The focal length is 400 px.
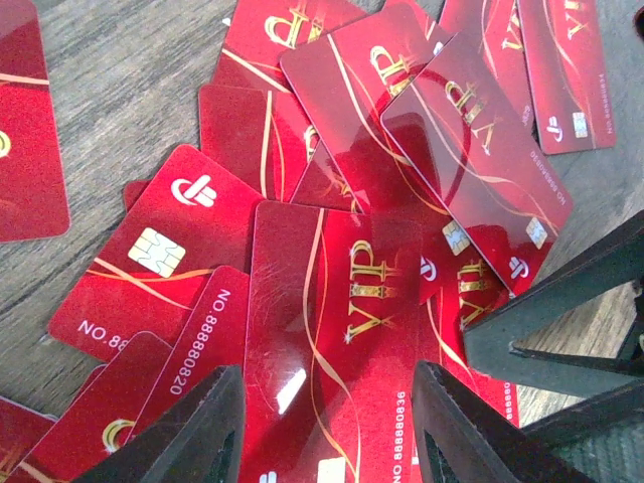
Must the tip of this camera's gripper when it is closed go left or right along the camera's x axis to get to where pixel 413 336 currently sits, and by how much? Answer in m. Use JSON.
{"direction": "right", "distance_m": 0.027}

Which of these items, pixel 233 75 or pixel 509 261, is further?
pixel 509 261

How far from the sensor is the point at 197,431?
6.3 centimetres

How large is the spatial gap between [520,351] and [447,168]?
0.218ft

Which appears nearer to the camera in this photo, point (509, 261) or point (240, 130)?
point (240, 130)

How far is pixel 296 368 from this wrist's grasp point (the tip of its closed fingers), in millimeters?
14

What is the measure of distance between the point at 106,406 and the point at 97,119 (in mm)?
67

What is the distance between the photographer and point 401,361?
0.122 metres

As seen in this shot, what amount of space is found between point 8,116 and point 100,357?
0.187 feet

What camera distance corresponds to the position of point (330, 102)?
116 millimetres

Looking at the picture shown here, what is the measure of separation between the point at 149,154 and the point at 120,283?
0.106ft

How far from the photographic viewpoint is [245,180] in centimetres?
10.6

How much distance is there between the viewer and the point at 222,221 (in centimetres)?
10.2

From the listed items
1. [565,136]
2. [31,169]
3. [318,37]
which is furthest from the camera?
[565,136]

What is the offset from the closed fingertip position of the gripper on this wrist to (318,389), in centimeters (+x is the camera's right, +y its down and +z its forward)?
(-0.3, 0.5, 1.4)

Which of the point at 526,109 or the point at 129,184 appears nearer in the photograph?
the point at 129,184

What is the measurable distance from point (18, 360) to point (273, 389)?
57 millimetres

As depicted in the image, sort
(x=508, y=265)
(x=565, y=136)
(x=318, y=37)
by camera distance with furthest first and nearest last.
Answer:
(x=565, y=136) → (x=508, y=265) → (x=318, y=37)

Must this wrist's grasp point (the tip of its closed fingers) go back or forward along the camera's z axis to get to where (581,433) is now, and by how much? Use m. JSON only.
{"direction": "back", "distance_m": 0.031}

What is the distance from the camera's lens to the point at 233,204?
10.3cm

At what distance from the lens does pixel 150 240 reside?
95 mm

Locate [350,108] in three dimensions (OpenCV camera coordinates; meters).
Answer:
(0.007, -0.041, 0.119)

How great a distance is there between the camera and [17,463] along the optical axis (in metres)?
0.082

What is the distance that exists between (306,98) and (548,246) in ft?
0.363

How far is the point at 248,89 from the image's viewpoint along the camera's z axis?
10.7 centimetres

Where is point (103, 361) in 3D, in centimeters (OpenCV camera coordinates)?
(-5.2, 2.7, 9.1)

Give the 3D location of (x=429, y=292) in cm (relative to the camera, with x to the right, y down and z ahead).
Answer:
(3.4, 1.5, 12.9)
